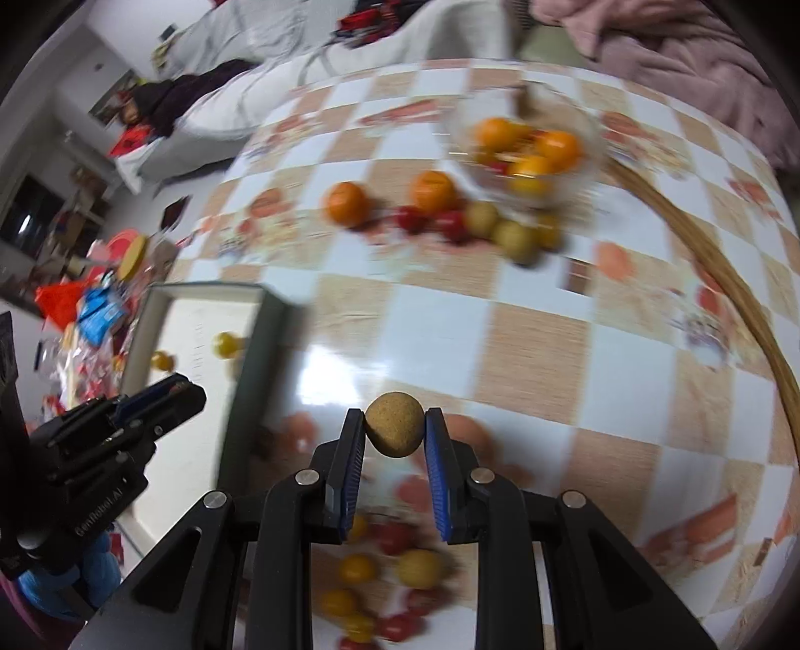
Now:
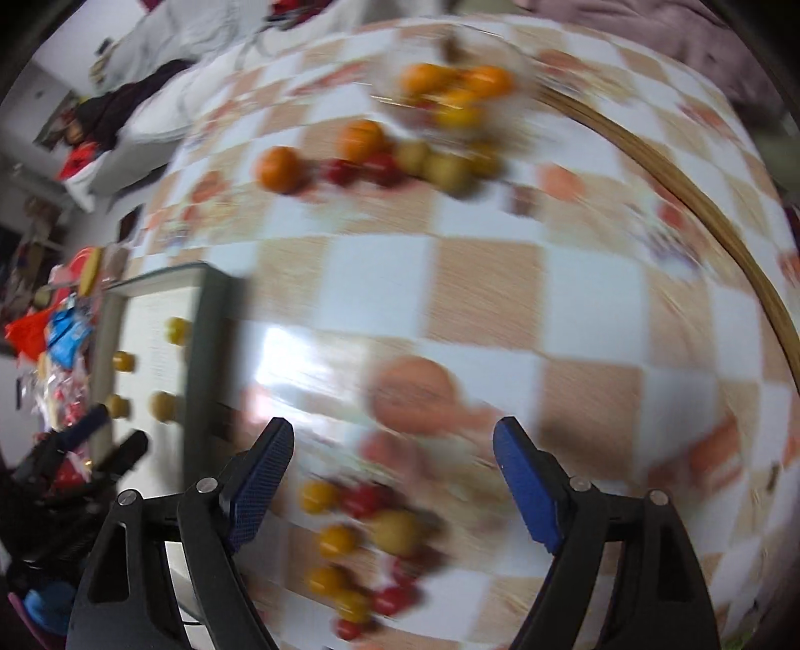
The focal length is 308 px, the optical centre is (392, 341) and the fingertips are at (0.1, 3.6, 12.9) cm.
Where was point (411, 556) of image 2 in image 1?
[427, 590]
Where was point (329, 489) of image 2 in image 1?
[362, 522]
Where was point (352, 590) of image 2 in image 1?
[363, 613]
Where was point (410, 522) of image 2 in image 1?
[433, 561]
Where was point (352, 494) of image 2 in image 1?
[384, 530]
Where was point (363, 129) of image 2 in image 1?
[435, 180]
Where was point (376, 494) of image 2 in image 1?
[404, 532]
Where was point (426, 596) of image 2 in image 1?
[430, 627]
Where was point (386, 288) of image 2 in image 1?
[443, 344]
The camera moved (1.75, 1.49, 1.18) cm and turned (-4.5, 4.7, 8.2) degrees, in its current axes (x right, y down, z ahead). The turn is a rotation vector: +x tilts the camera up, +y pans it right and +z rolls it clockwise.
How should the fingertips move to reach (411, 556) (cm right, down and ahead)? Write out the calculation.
Same point in image 1: (427, 590)
Lens distortion: too large to triangulate
Depth ~ 13.2 cm
Right of the camera ~ 1.0 cm
Down from the camera ~ 11.2 cm
From the fingertips = (right, down, depth) - fingertips = (1.0, 11.2, 13.2) - (0.1, 3.6, 12.9) = (0.9, 7.6, 0.3) cm
Is that point where the fingertips would close? no
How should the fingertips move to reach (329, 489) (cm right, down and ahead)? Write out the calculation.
Same point in image 1: (362, 522)
Lens distortion: too large to triangulate
Depth ~ 15.1 cm
Right of the camera ~ -3.4 cm
Down from the camera ~ 8.0 cm
From the fingertips = (right, down, depth) - fingertips = (-3.4, 8.0, 15.1) - (0.1, 3.6, 12.9) = (-3.5, 4.4, 2.2) cm
Is that point where the fingertips would close? no
